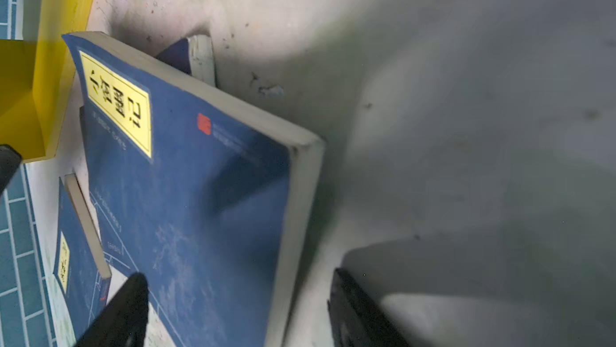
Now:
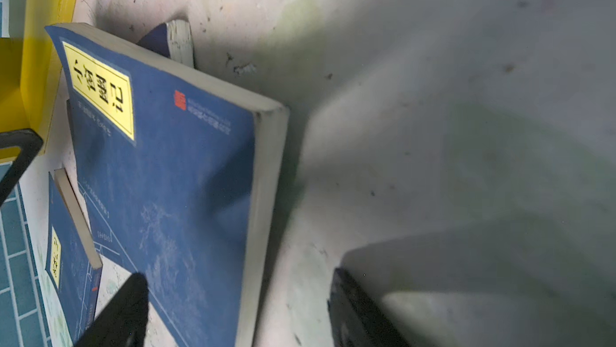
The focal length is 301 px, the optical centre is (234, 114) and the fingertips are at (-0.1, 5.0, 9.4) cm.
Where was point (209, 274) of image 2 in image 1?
[230, 306]
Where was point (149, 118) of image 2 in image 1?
[168, 138]
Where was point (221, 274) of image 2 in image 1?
[243, 308]
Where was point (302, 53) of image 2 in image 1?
[337, 78]
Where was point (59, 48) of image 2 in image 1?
[76, 57]
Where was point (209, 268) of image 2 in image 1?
[230, 301]
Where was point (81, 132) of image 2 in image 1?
[94, 141]
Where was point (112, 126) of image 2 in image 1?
[128, 140]
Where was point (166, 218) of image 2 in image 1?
[183, 242]
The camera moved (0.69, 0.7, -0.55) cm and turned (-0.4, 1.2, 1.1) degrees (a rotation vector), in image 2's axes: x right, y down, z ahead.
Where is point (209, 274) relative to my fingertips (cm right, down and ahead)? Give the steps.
Match in image 1: (230, 306)
Lens distortion: small
Corrected for the turn = (230, 306) rotated by (0.4, -1.2, -1.1) degrees = (227, 303)
Parallax in y = 303 − 274 = 29 px
Pixels from centre = 303 − 114 = 189 px
Depth = (focal length × move down − pixels from centre × move ahead) ÷ parallax = (301 × 0.7 − 189 × (-0.55)) ÷ 29 = (210.7 − (-103.95)) ÷ 29 = 314.65 ÷ 29 = 10.8 cm
Right of the camera ≈ -0.9 cm
Down from the camera ≈ 5.4 cm
Offset = (right, down, depth) − fingertips = (-0.9, 5.4, 10.8) − (-0.1, 5.0, 9.4) = (-0.8, 0.4, 1.4) cm
Between the fingers? maybe
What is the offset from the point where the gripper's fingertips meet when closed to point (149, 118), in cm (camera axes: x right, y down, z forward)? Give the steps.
Match in image 1: (168, 138)
Lens distortion: small
Corrected for the turn = (168, 138) rotated by (0.4, -1.2, -1.1) degrees = (162, 137)
Parallax in y = 137 − 118 = 19 px
Pixels from centre = 137 − 114 = 23 px
Depth = (focal length × move down − pixels from centre × move ahead) ÷ parallax = (301 × 0.7 − 23 × (-0.55)) ÷ 19 = (210.7 − (-12.65)) ÷ 19 = 223.35 ÷ 19 = 11.8 cm
Right of the camera = (x − centre x) × depth ÷ focal length = (149 − 234) × 11.8 ÷ 301 = -3.3 cm
Down from the camera = (y − centre y) × depth ÷ focal length = (118 − 114) × 11.8 ÷ 301 = 0.2 cm
Offset = (right, down, depth) − fingertips = (-3.3, 0.2, 11.8) − (-0.1, 5.0, 9.4) = (-3.2, -4.8, 2.4) cm
Between the fingers? no
